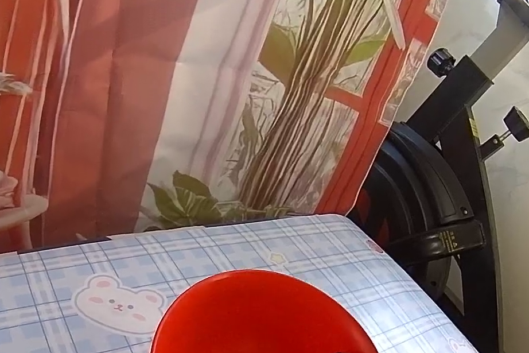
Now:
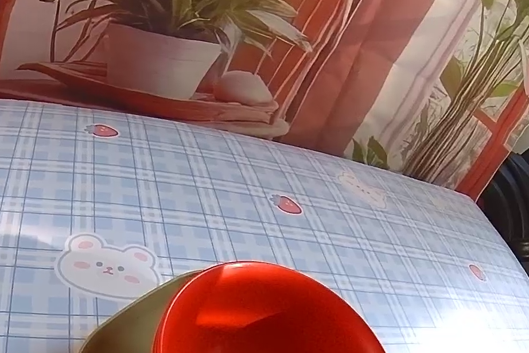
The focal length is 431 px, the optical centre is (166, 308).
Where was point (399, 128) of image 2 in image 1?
[215, 147]
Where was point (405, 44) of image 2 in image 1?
[185, 28]
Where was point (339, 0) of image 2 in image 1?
[46, 1]
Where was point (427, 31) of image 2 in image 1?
out of view
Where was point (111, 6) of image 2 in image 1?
out of view
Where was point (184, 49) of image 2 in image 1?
out of view
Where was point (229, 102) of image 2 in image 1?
out of view
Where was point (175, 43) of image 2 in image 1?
out of view
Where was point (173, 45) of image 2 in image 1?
out of view
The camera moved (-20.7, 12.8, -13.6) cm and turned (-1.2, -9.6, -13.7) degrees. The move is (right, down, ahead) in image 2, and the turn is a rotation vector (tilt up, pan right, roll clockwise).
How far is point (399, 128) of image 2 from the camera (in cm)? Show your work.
Same point in image 1: (215, 147)
Lens distortion: too large to triangulate
Depth by eye ≈ 59.1 cm
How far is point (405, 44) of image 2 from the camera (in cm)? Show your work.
Same point in image 1: (185, 28)
Lens distortion: too large to triangulate
Depth by eye ≈ 45.8 cm
